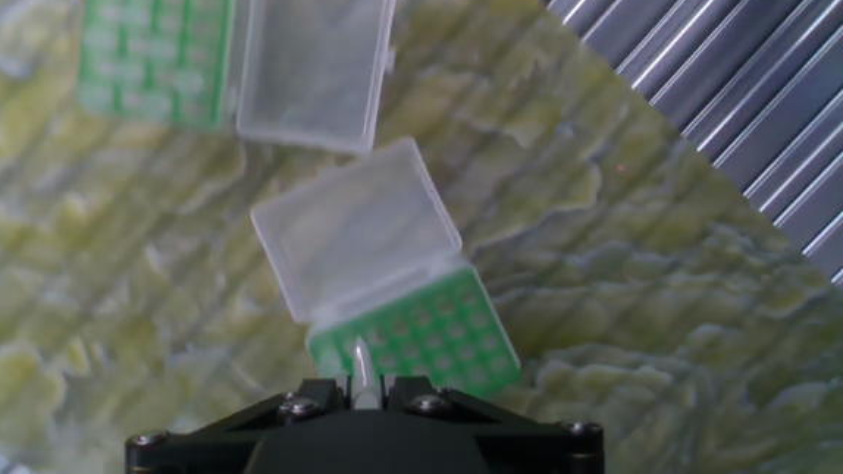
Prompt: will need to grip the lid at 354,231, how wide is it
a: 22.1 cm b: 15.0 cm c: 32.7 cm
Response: b: 15.0 cm

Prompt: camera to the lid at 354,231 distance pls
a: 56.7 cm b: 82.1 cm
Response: a: 56.7 cm

